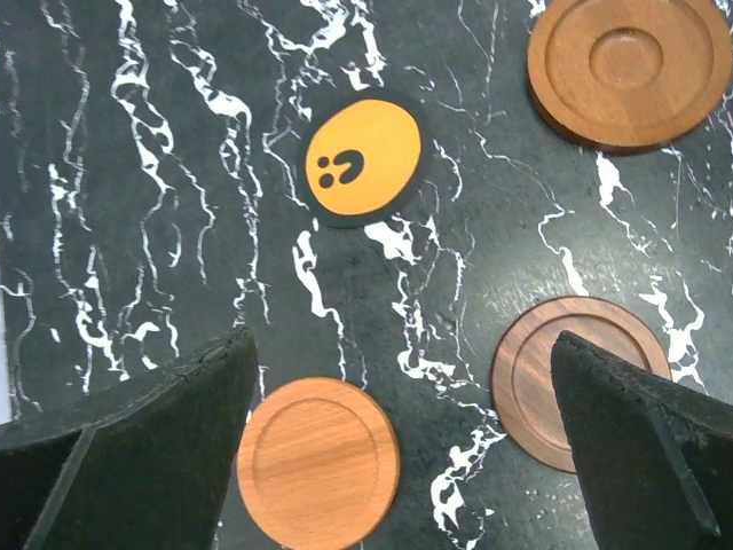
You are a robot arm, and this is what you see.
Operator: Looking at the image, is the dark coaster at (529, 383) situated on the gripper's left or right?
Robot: right
